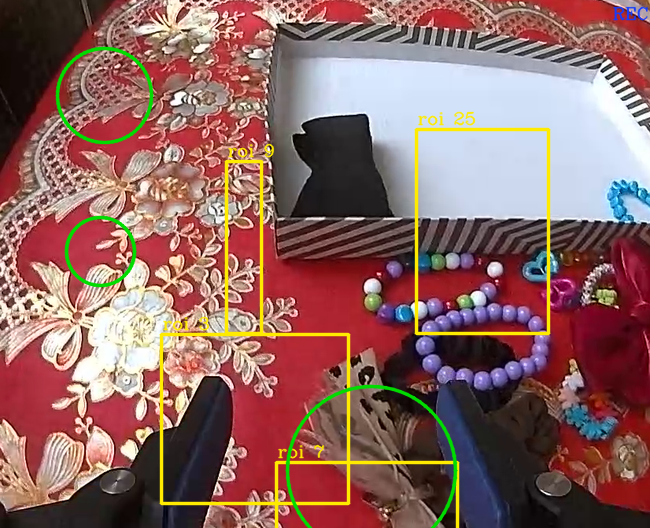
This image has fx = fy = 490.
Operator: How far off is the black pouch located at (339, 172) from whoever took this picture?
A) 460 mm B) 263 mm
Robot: B
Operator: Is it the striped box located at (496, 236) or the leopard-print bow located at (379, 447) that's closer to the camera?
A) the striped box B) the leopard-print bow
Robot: B
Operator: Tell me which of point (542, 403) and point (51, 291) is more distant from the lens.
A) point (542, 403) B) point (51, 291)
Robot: B
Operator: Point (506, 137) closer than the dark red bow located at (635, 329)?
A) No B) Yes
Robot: A
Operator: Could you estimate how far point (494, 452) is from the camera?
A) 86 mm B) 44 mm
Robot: A
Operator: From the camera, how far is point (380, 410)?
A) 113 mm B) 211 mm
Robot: B
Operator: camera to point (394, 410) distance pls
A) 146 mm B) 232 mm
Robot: B
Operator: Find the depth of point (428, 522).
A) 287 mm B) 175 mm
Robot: B
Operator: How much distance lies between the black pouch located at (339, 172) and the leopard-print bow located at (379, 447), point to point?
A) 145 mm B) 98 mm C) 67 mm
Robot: A
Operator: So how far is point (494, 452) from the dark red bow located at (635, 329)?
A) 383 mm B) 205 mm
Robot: B
